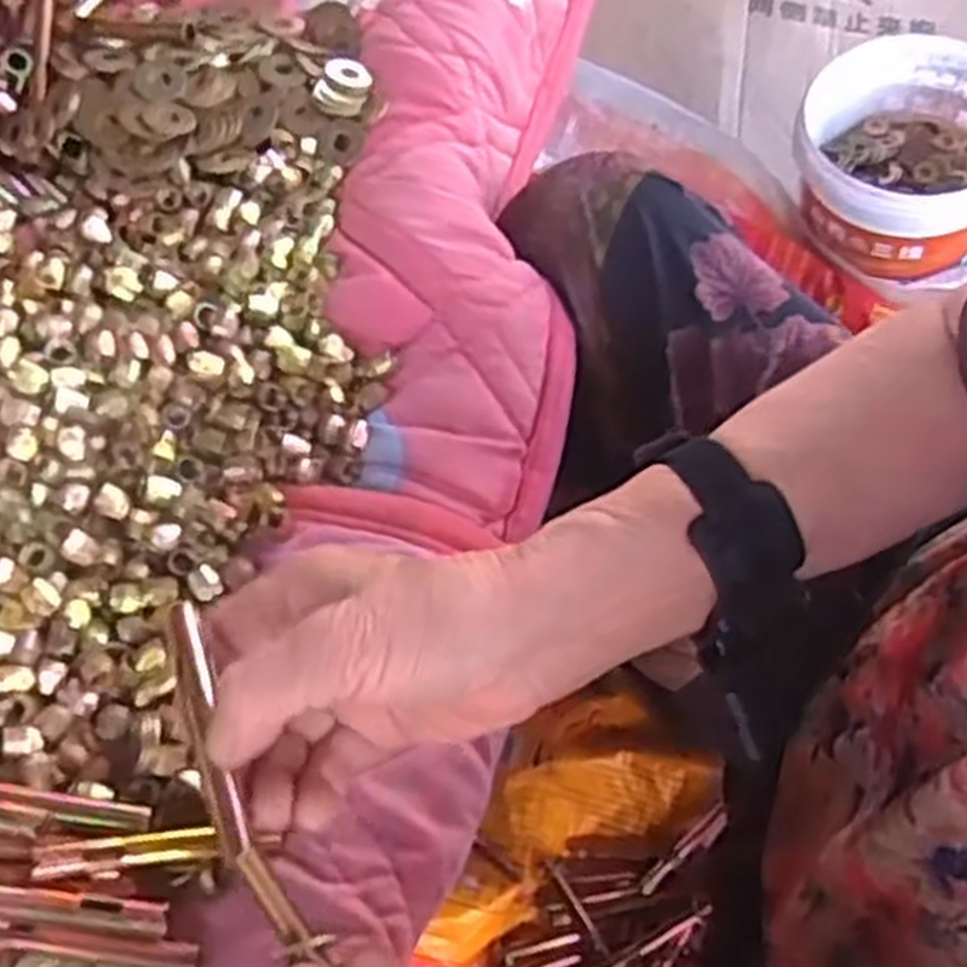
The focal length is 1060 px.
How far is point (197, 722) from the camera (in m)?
0.332
